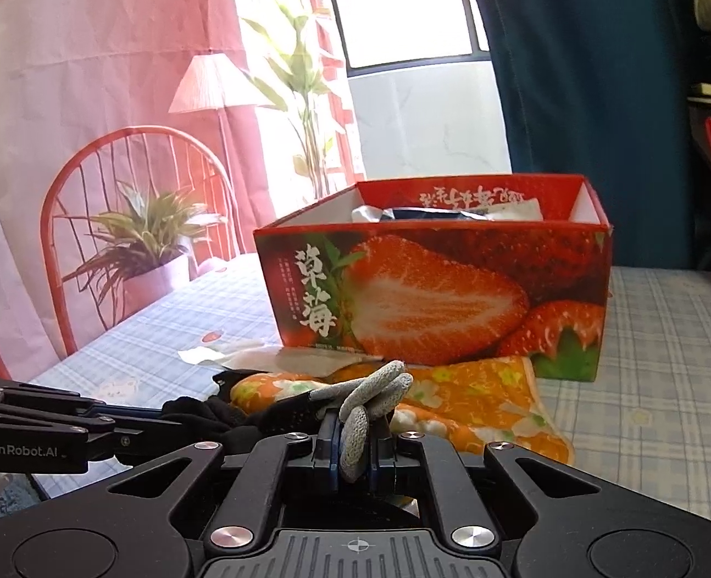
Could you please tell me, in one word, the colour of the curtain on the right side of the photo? Teal
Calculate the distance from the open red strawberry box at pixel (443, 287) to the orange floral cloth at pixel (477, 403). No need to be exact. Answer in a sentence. Between the open red strawberry box at pixel (443, 287) and the orange floral cloth at pixel (477, 403), the distance is 9 centimetres.
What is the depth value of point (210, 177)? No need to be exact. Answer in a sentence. As far as I can tell, point (210, 177) is 75 centimetres from the camera.
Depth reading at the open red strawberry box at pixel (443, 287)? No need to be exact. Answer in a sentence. In this image, the depth of the open red strawberry box at pixel (443, 287) is roughly 31 centimetres.
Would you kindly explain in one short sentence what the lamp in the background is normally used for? A lamp is normally used to light up a room.
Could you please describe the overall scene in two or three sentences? A dark gripper is holding a dark glove with light grey fingertips above a table covered in a checked cloth. Behind it are a folded floral cloth and an open box decorated with strawberries. In the background there are curtains, a window, and a chair, lamp and plants.
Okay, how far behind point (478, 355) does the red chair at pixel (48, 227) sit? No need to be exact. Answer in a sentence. The range offset of the red chair at pixel (48, 227) beyond point (478, 355) is 16 centimetres.
